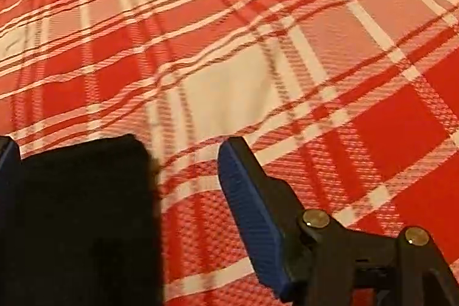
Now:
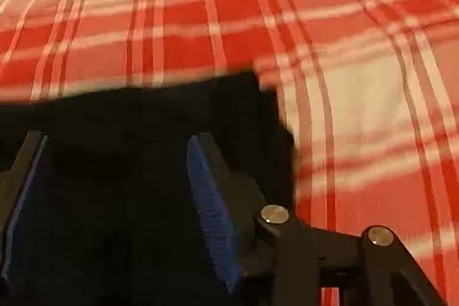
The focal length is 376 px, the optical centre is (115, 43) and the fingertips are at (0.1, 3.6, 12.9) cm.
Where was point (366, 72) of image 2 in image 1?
[229, 70]
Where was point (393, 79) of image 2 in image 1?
[260, 69]
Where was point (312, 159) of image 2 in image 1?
[175, 169]
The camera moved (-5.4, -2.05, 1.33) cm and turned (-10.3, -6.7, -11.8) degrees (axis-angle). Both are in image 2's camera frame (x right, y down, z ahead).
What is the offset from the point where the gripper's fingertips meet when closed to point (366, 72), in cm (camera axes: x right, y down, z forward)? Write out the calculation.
In image 1: (229, 70)
Lens distortion: too large to triangulate
Depth ≈ 16.7 cm
Right of the camera ≈ 13.3 cm
Down from the camera ≈ 1.6 cm
Offset = (right, down, depth) − fingertips = (13.3, 1.6, 16.7) − (0.1, 3.6, 12.9) = (13.2, -2.0, 3.8) cm
Would closing now pinch that exact spot? no
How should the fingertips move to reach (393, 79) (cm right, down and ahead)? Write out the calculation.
In image 1: (260, 69)
Lens distortion: too large to triangulate
Depth ≈ 15.5 cm
Right of the camera ≈ 14.4 cm
Down from the camera ≈ 1.9 cm
Offset = (right, down, depth) − fingertips = (14.4, 1.9, 15.5) − (0.1, 3.6, 12.9) = (14.3, -1.7, 2.6) cm
Would closing now pinch that exact spot? no
